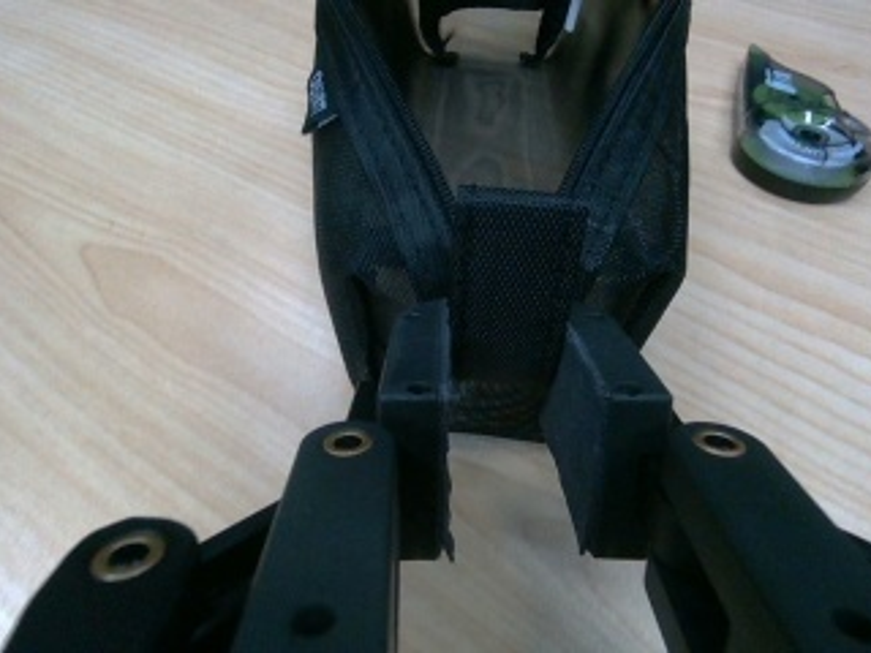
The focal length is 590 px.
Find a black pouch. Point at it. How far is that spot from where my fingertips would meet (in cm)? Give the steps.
Where the fingertips would meet: pixel (486, 360), depth ~ 11.2 cm
Black pouch: pixel (502, 159), depth ~ 22.3 cm
Forward = object depth - fingertip depth = 22.3 - 11.2 = 11.1 cm
Right of the fingertips ~ 1.5 cm
Down from the fingertips ~ -6.9 cm
Straight-line distance = sqrt(forward**2 + right**2 + down**2) = sqrt(11.1**2 + 1.5**2 + (-6.9)**2) = 13.2 cm
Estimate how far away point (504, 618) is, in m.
0.126
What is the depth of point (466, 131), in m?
0.234
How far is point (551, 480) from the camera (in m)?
0.146
